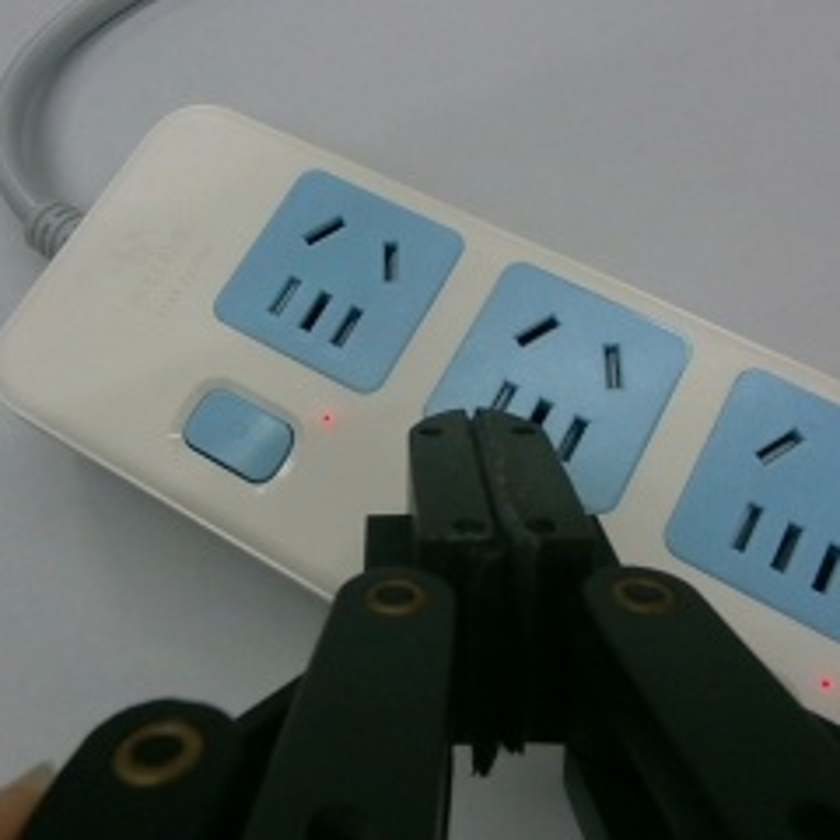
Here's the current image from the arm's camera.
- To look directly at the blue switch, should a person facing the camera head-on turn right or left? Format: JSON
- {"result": "right"}
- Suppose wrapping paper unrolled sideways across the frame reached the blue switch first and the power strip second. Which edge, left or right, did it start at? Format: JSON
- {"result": "left"}
